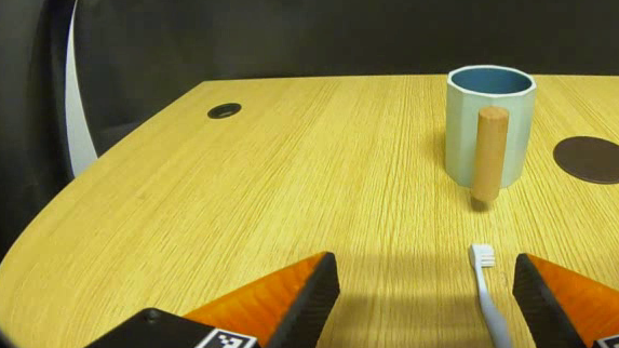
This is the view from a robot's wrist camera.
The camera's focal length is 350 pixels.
farther one between the table @ [290, 183] and the white toothbrush @ [501, 339] = table
est. distance the white toothbrush @ [501, 339] to the table @ [290, 183] (centimeters) = 26
farther item, point [367, 333] vs point [315, 44] = point [315, 44]
the dark round coaster @ [594, 160] z distance from camera (centimeters) = 28
